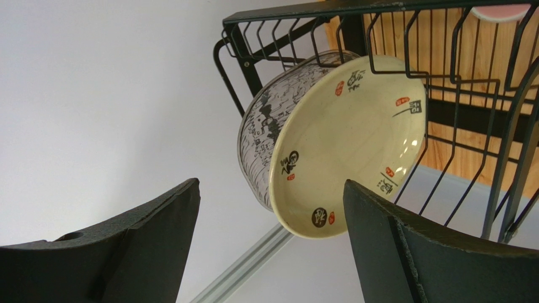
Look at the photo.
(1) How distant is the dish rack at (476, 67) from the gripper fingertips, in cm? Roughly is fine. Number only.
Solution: 36
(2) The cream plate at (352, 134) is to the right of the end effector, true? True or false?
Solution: True.
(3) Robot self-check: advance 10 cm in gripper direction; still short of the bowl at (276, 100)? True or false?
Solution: False.
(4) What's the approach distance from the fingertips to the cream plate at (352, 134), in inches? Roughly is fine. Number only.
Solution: 3
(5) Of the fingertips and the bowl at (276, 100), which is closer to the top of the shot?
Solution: The bowl at (276, 100).
